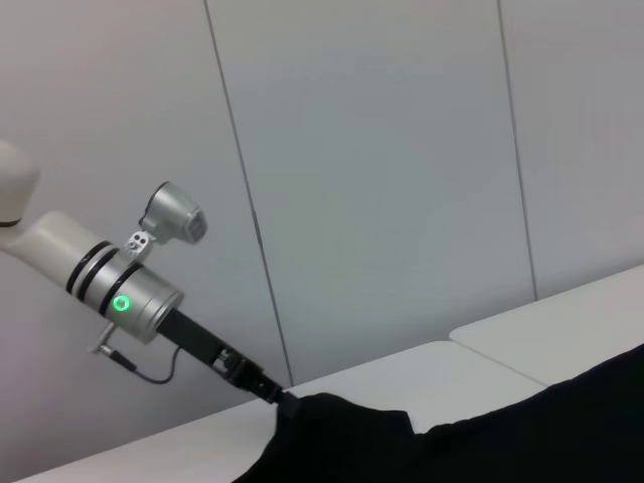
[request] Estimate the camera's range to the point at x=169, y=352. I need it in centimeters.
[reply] 81.9
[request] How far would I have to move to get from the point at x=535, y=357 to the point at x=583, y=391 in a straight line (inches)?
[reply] 4.3
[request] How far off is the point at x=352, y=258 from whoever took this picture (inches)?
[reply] 34.1
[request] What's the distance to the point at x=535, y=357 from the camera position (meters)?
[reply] 0.732
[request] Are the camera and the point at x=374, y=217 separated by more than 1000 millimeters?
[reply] no
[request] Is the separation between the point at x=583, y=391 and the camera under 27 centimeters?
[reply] no
